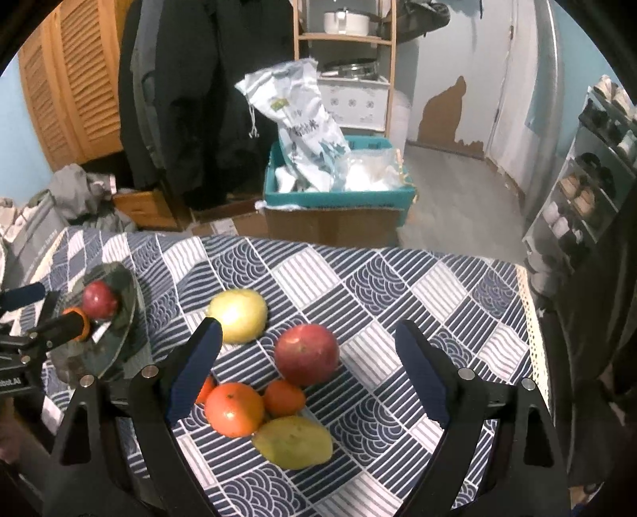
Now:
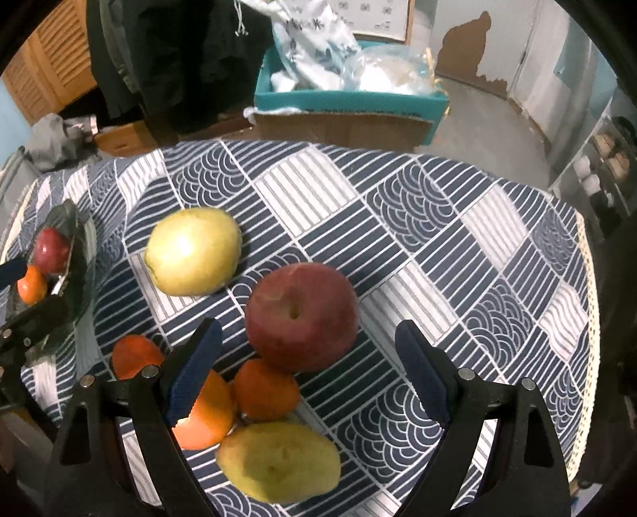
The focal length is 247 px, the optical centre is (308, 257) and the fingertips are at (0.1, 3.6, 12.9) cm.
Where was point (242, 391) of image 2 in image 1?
[271, 397]
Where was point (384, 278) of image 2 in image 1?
[356, 333]
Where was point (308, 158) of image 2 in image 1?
[307, 256]
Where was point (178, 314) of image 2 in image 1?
[222, 356]
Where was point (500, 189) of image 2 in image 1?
[444, 264]
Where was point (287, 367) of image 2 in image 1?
[299, 381]
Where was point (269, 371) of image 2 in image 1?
[288, 385]
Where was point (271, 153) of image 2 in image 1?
[283, 251]
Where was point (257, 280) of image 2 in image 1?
[276, 335]
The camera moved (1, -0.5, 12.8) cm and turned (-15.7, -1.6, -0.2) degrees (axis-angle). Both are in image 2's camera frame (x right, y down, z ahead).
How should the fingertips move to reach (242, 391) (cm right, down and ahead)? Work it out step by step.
In image 1: (271, 397)
Lens distortion: too large to triangulate
Estimated depth ≈ 13.7 cm
Right of the camera ≈ -4.2 cm
Down from the camera ≈ 8.6 cm
Offset = (right, down, depth) - fingertips = (-4.2, 8.6, 13.7) - (0.1, 3.6, 12.9) = (-4.3, 5.0, 0.8) cm
Would the fingertips close on that exact spot? no
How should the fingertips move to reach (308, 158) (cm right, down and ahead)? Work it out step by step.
In image 1: (307, 256)
Lens distortion: too large to triangulate
Estimated depth ≈ 22.7 cm
Right of the camera ≈ 0.0 cm
Down from the camera ≈ -9.6 cm
Offset = (right, down, depth) - fingertips = (0.0, -9.6, 22.7) - (0.1, 3.6, 12.9) = (-0.1, -13.2, 9.8) cm
Would the fingertips close on that exact spot? no
